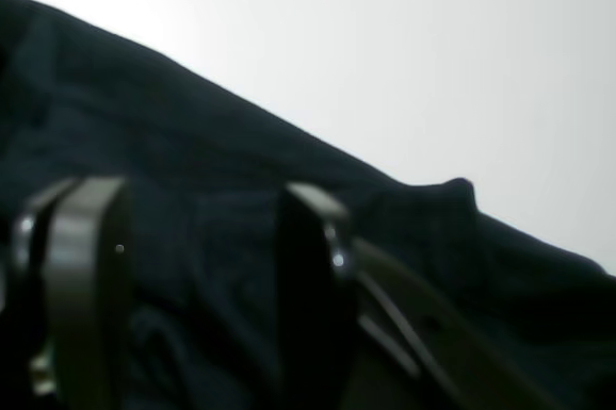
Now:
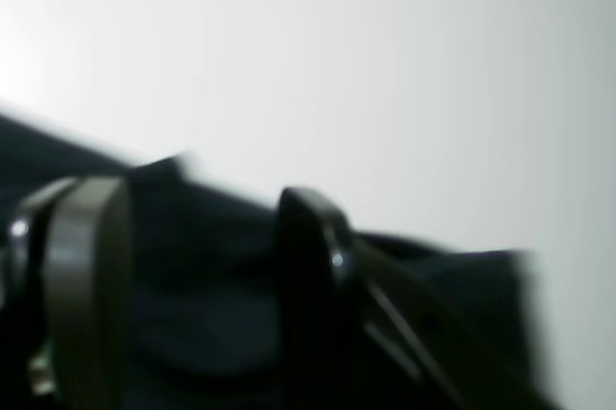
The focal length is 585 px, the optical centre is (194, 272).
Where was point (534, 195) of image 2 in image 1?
out of view
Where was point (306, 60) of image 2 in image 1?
[601, 74]
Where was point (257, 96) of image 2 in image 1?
[544, 109]
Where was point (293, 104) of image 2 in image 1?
[585, 123]
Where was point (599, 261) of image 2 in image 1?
out of view
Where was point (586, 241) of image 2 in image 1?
out of view
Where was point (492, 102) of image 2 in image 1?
out of view
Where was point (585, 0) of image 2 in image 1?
out of view
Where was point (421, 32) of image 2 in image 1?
out of view
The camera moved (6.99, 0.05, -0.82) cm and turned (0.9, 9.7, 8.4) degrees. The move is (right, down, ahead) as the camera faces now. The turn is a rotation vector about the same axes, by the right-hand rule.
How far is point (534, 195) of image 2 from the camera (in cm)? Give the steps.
In image 1: out of view, so can't triangulate
Depth by eye: about 30.3 cm
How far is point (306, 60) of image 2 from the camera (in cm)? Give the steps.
In image 1: (601, 74)
Lens distortion: small
Corrected for the turn = (601, 74) rotated by (-0.9, -9.7, -8.4) degrees = (439, 56)
Parallax in x = 439 - 306 = 133 px
Pixels from centre = 439 - 194 = 245 px
Depth = (focal length * move right - pixels from centre * move ahead) / parallax = (585 * 6.99 - 245 * (-0.82)) / 133 = (4089.15 - (-200.9)) / 133 = 4290.05 / 133 = 32.3 cm
